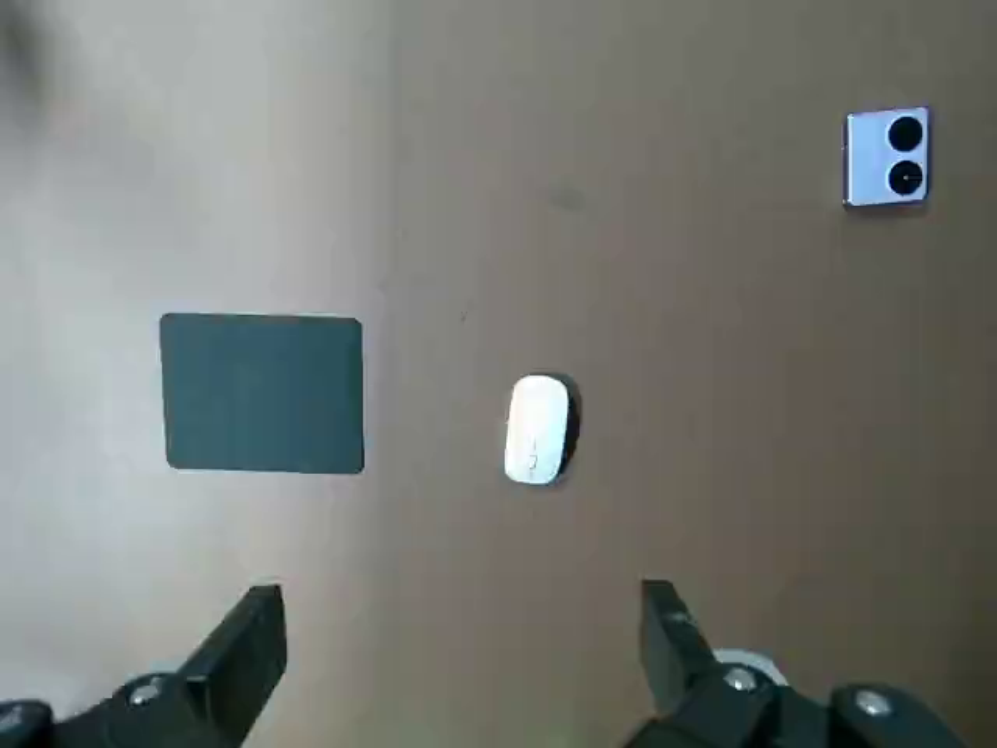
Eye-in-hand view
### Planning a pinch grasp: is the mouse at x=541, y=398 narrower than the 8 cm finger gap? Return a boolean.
True

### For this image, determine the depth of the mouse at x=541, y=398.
Estimated at 60.5 cm.

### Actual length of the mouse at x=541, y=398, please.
Somewhere around 11.5 cm.

